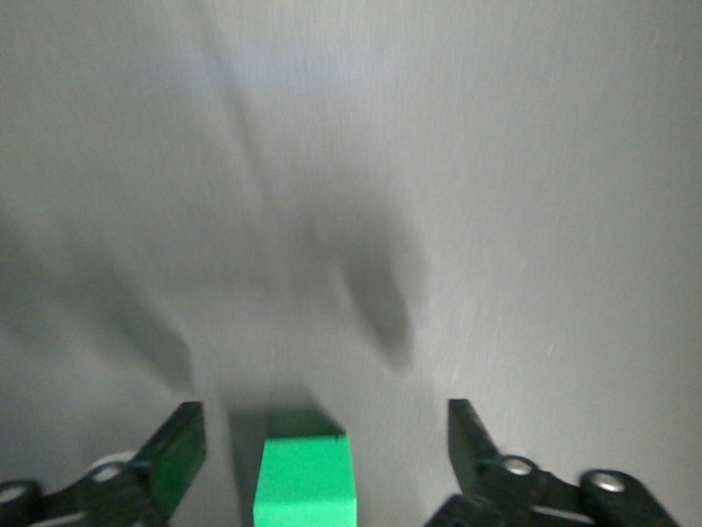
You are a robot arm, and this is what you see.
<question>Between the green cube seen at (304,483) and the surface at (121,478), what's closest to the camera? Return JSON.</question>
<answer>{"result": "surface at (121,478)"}</answer>
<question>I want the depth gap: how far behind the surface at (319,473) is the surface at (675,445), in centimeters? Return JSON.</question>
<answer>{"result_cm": 4.0}</answer>
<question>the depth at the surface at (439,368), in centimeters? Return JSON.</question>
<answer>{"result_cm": 17.3}</answer>
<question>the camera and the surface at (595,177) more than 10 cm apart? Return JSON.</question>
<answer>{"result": true}</answer>
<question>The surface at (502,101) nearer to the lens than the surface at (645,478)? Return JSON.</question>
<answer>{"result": true}</answer>
